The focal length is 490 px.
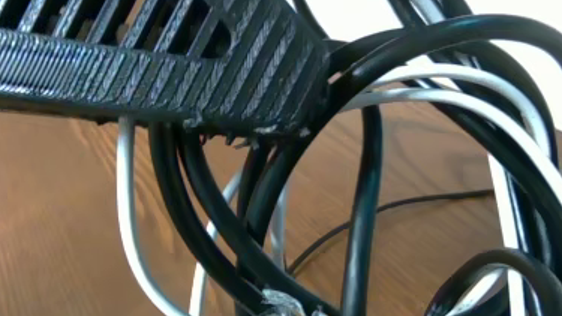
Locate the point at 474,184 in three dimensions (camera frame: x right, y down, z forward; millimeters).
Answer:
(169, 24, 420)

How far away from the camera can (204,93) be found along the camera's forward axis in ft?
0.244

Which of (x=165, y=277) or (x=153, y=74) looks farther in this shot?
(x=165, y=277)

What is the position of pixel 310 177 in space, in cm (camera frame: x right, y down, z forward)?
(2.9, 1.9, 46.4)

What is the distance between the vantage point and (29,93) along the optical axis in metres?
0.071

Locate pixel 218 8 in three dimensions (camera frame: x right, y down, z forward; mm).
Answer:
(-9, -22, 74)

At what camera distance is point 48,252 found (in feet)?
1.433

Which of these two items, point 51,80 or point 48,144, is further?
point 48,144

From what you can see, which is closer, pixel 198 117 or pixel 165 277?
pixel 198 117

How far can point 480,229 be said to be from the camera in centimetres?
37.9

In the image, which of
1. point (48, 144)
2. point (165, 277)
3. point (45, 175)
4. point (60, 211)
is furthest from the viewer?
point (48, 144)

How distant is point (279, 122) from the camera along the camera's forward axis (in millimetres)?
76

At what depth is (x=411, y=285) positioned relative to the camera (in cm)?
34.8

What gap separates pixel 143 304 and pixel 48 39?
0.337 m

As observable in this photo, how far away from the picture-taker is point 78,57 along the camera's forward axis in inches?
2.84

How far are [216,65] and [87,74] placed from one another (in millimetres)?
19

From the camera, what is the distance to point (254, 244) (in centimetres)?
10.3

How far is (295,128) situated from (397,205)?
1.161ft

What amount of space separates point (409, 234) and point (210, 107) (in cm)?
34.0

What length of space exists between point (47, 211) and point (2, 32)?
46.4cm

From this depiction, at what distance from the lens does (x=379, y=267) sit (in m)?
0.366

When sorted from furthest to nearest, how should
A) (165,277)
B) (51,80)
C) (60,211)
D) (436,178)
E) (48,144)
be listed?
(48,144) > (60,211) > (436,178) > (165,277) > (51,80)

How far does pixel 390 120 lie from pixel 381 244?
6.87 inches
